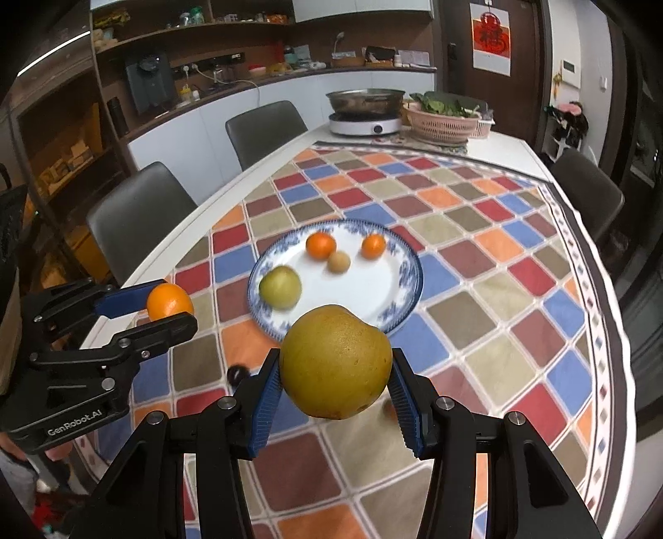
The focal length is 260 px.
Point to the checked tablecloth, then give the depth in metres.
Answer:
[518, 298], 0.267 metres

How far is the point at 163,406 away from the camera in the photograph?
8.76 inches

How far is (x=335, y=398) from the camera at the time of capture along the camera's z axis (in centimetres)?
9.2

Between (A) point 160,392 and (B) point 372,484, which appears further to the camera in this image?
(A) point 160,392

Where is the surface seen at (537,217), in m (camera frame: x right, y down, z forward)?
(0.402, -0.137, 0.377)

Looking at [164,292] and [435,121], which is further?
[435,121]

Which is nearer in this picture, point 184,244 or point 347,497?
point 347,497

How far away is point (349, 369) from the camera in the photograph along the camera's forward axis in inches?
3.65

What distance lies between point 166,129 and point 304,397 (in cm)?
114.3

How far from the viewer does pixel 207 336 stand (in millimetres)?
284

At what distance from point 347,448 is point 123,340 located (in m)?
0.190

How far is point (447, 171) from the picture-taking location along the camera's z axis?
1.659 ft

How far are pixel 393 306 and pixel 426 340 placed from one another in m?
0.051

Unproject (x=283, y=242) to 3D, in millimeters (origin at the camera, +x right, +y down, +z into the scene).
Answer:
(-76, -63, 365)

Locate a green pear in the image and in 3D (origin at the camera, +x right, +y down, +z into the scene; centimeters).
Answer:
(280, 286), at (-5.8, 0.1, 26.9)

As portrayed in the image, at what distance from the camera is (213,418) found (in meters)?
0.066

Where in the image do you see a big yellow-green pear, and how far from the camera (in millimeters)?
(336, 361), 93 millimeters

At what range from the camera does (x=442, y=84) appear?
1.378 m

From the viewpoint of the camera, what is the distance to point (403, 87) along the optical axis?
1.371 m
